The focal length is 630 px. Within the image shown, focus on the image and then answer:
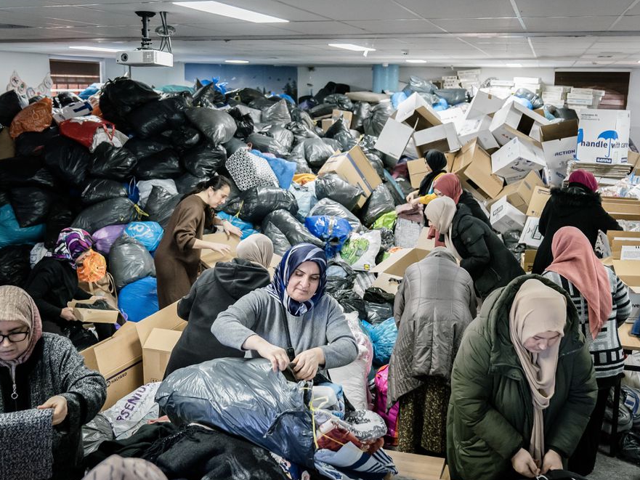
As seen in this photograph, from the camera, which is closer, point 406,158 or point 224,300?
point 224,300

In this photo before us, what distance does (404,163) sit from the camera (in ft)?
25.6

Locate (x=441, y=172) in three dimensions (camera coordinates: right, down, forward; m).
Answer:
(1.12, -0.62, 5.76)

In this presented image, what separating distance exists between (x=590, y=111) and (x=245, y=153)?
4.12 m

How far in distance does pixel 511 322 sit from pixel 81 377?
4.19 feet

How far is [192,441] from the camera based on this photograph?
1.52 m

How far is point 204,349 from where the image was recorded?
97.3 inches

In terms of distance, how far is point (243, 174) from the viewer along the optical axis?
17.7ft

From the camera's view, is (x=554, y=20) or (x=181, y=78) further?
(x=181, y=78)

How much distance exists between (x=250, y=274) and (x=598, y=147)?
223 inches

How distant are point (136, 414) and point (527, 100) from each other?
7090 millimetres

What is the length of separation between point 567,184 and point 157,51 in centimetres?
273

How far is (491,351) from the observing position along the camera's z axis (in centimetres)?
196

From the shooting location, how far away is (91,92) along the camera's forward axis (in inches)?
313

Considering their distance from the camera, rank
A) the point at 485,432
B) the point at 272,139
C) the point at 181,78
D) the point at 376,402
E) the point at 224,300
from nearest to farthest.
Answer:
1. the point at 485,432
2. the point at 224,300
3. the point at 376,402
4. the point at 272,139
5. the point at 181,78

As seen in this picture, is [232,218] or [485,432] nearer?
[485,432]

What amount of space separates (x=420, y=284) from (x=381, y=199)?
150 inches

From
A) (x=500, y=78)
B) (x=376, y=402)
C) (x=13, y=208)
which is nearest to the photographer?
(x=376, y=402)

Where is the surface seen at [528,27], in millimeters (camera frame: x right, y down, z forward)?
(1368, -1392, 4081)

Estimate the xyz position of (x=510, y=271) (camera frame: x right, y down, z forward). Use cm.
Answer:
(98, 16, 322)

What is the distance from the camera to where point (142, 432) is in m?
1.74

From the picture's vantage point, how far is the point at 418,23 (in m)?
3.98

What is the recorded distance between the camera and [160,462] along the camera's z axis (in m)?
1.47
